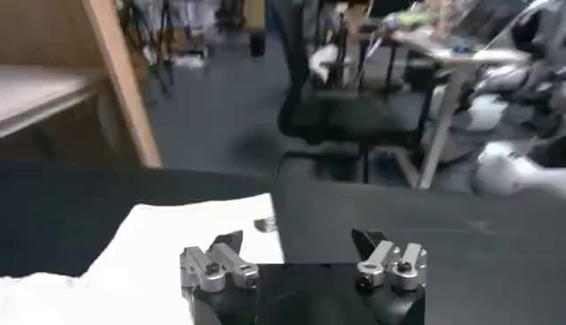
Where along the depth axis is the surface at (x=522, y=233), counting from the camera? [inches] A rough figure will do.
That's 13 inches.
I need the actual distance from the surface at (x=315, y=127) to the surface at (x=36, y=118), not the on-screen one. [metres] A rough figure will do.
Approximately 1.01 metres.
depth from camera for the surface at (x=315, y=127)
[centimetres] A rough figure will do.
The camera is 136 centimetres from the surface at (x=315, y=127).
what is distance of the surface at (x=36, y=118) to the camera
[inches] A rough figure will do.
Its depth is about 30 inches.
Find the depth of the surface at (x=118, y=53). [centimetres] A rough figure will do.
94 centimetres.
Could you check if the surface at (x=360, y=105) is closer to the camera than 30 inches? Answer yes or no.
No.
